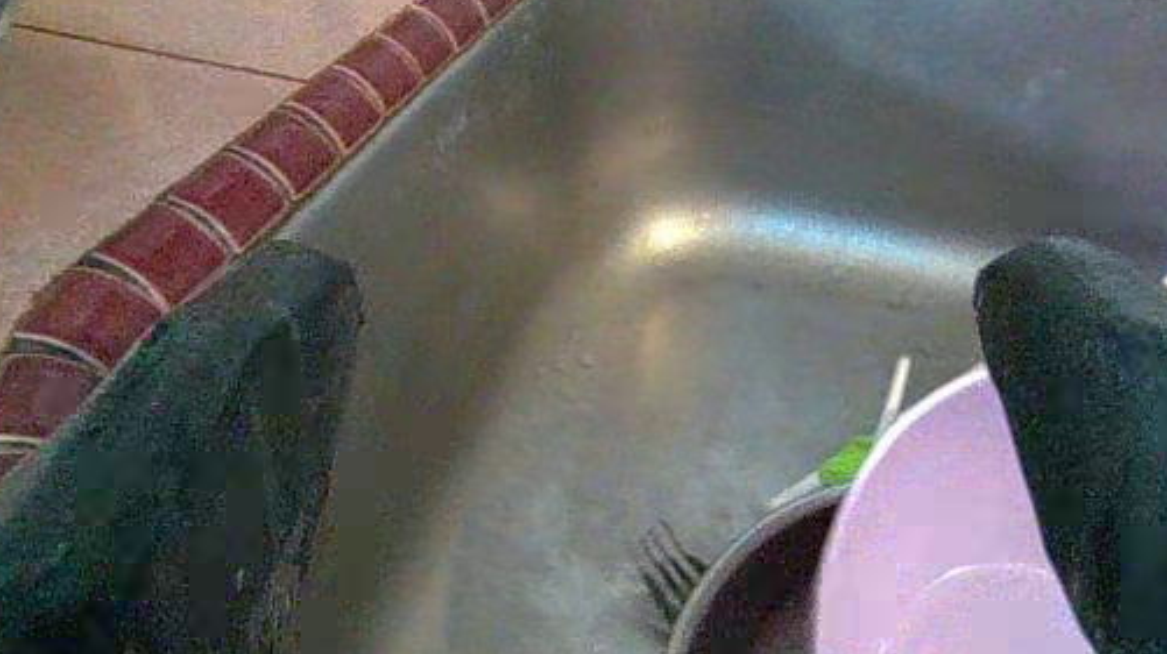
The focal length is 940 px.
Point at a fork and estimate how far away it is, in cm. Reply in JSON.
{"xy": [674, 571], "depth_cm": 28.6}
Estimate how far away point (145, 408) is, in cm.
6.6
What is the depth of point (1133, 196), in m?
0.34
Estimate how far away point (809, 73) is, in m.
0.35
